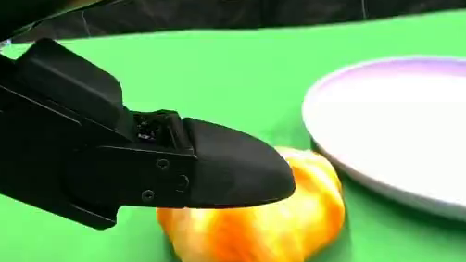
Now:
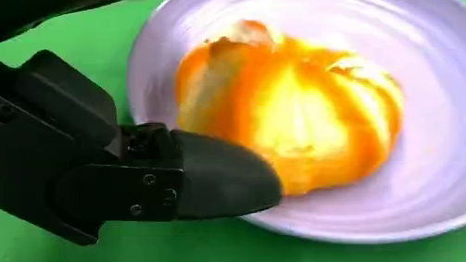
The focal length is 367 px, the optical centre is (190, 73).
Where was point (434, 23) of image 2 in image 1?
out of view
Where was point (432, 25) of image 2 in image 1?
out of view
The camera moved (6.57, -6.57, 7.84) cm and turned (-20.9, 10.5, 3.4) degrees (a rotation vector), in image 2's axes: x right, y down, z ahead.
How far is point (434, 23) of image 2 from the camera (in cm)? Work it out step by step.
Same point in image 1: out of view, so can't triangulate
Depth ≈ 21.5 cm
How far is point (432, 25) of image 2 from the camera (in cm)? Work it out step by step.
Same point in image 1: out of view, so can't triangulate
Depth ≈ 21.5 cm
